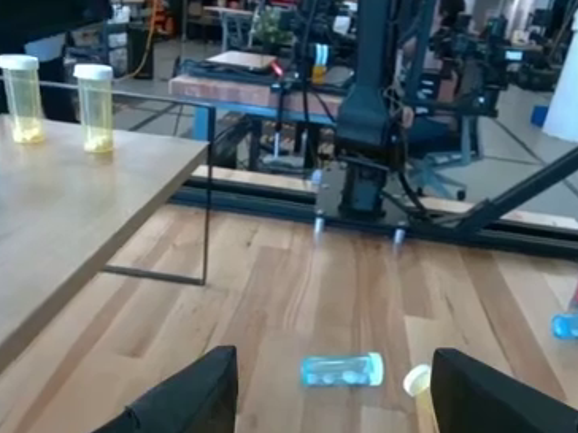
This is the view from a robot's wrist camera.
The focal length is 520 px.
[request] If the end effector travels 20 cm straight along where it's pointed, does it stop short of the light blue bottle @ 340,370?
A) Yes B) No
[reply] A)
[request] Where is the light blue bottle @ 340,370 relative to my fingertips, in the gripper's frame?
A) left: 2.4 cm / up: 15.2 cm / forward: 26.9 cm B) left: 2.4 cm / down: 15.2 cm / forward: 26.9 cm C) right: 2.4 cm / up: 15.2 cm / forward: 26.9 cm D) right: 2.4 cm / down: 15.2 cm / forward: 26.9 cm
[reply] D)
